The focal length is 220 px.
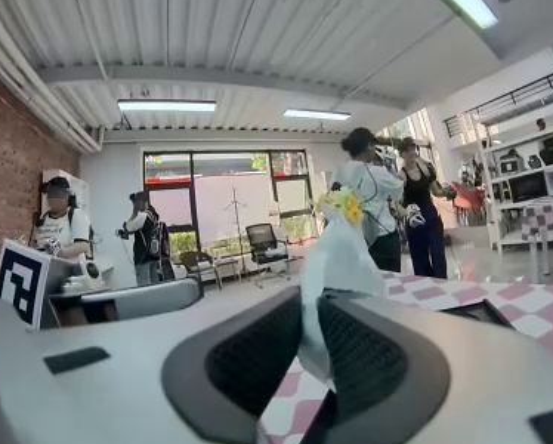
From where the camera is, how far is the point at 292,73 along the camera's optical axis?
8.473 feet

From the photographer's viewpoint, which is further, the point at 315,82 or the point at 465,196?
the point at 465,196

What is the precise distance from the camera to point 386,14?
148.5 centimetres

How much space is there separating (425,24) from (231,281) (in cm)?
490.1

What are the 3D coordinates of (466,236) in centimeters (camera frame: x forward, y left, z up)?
(316.7, -331.1, -39.7)

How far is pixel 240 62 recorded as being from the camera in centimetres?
227.6

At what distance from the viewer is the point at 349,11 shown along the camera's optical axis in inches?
58.89

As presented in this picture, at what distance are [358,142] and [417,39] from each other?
2124mm

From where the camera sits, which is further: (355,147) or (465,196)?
(465,196)

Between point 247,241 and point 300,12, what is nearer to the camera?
point 300,12

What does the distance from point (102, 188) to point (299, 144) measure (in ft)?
13.65

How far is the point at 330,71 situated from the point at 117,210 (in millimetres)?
4367

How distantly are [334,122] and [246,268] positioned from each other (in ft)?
11.55

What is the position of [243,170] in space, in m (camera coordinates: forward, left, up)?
(4.784, 0.739, 1.090)

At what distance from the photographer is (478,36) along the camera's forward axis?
1420 millimetres

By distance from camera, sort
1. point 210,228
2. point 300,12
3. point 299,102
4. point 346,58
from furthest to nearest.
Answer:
point 210,228, point 299,102, point 346,58, point 300,12

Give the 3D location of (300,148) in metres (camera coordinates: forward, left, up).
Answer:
(4.971, -0.549, 1.694)

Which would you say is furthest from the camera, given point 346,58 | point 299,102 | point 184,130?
point 184,130

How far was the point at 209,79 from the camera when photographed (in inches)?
91.50

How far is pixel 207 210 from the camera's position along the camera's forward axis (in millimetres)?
4580

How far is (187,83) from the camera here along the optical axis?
7.578 ft

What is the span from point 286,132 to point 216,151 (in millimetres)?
1573

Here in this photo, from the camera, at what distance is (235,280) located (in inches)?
170.04
